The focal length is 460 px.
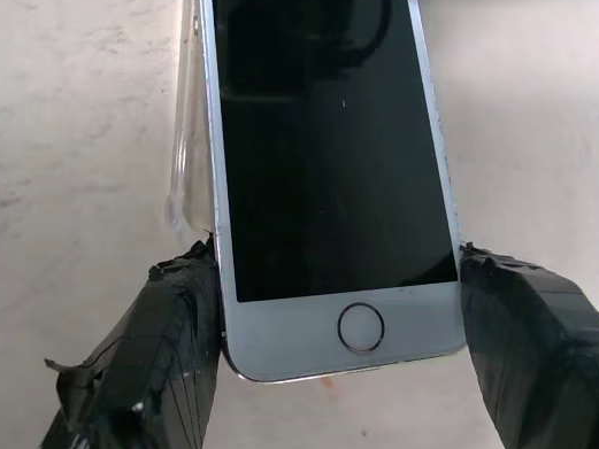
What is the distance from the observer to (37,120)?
0.114 meters

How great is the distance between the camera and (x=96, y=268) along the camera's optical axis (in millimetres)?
113

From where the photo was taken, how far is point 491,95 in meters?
0.148

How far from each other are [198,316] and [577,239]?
13.0 centimetres

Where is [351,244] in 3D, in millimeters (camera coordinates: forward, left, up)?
(98, -11, -4)

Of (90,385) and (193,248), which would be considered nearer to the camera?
(90,385)

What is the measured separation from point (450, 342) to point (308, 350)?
0.032 meters

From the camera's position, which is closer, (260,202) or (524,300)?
(524,300)

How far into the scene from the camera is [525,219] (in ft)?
0.476

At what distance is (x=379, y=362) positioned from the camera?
95mm

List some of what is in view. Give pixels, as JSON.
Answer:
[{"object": "clear plastic phone case", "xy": [190, 129]}]

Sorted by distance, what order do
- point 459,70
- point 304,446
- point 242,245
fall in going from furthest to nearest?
1. point 459,70
2. point 304,446
3. point 242,245

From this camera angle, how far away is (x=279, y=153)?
99 millimetres

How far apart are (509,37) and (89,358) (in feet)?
0.514

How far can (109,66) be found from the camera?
0.120 metres

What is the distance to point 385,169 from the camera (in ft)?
0.342

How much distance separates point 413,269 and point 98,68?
9.5cm

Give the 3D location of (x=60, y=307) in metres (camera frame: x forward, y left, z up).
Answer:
(0.110, 0.059, -0.020)
